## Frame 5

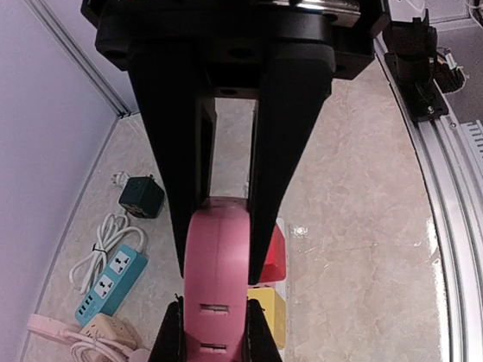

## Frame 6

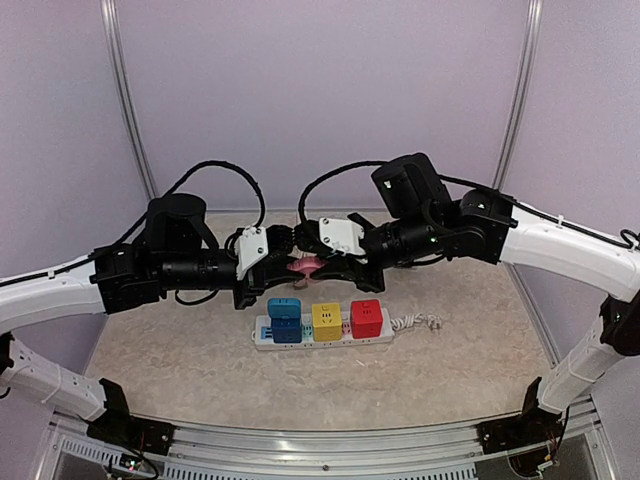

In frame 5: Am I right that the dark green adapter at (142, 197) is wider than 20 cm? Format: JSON {"value": false}
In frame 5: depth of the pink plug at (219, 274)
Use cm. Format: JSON {"value_cm": 7.2}
